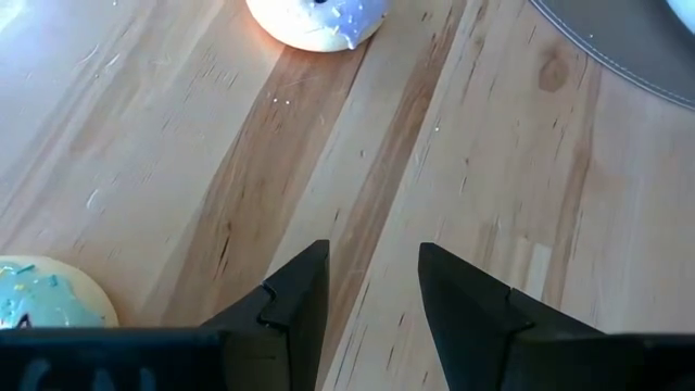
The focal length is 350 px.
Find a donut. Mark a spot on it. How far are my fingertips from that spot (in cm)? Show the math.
Where the fingertips would meet: pixel (382, 260), depth: about 11.0 cm
Donut: pixel (315, 25), depth: about 18.4 cm
Ahead = object depth - fingertip depth = 18.4 - 11.0 = 7.4 cm
Right of the fingertips: about -2.8 cm
Down from the fingertips: about -11.0 cm
Straight-line distance = sqrt(ahead^2 + right^2 + down^2) = sqrt(7.4^2 + (-2.8)^2 + (-11.0)^2) = 13.5 cm
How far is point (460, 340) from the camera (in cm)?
7.8
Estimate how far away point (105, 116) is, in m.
0.18
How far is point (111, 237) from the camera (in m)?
0.17
